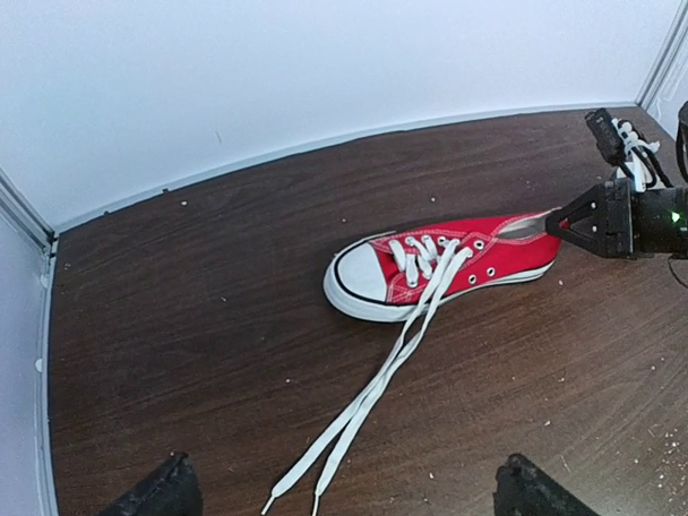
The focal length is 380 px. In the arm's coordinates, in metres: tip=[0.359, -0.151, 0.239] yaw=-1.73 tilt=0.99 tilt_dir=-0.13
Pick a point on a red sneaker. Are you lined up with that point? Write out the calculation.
Red sneaker: at (377, 277)
Spot straight below the gripper: (355, 493)
Offset right in the picture ~ 0.020 m
Offset up in the picture ~ 0.179 m
Picture right, in the arm's axes = (cos(yaw), sin(yaw)) = (cos(-1.73), sin(-1.73)) = (-0.159, -0.987)
Picture up, in the arm's axes = (-sin(yaw), cos(yaw)) = (0.987, -0.159)
Move = offset right * picture right + offset up * picture up = 0.020 * (-0.159, -0.987) + 0.179 * (0.987, -0.159) = (0.173, -0.048) m
New position = tip + move = (0.359, -0.151) + (0.173, -0.048) = (0.532, -0.199) m
Length of the move = sqrt(0.173**2 + (-0.048)**2) = 0.180 m
Lined up (within 0.02 m)? 0.180 >= 0.02, so no
